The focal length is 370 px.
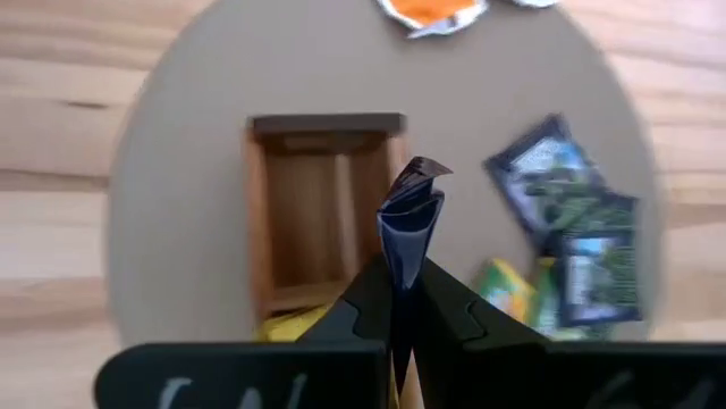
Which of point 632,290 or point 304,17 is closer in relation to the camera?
point 304,17

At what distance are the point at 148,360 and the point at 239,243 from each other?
0.595ft

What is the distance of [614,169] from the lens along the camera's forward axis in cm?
27.3

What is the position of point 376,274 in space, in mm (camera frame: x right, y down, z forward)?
(2, 16, 88)

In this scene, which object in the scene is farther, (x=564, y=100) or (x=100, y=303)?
(x=564, y=100)

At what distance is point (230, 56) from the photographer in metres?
0.213

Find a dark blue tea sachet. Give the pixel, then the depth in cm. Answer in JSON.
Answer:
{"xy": [410, 222], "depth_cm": 8.5}

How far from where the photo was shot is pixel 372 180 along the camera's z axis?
0.208m

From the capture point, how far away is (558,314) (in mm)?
243

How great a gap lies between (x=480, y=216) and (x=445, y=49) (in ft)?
0.375

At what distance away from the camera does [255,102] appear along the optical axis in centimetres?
21.5

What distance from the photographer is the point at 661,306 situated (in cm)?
27.7

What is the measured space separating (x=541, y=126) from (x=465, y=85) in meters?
0.062

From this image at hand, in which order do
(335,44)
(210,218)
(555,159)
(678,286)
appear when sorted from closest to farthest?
(210,218) < (335,44) < (555,159) < (678,286)

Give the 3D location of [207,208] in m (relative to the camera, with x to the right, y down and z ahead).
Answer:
(-0.089, 0.000, 0.205)

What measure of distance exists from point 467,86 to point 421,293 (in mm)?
203

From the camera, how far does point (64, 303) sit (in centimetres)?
18.7

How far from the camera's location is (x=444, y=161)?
0.241 meters
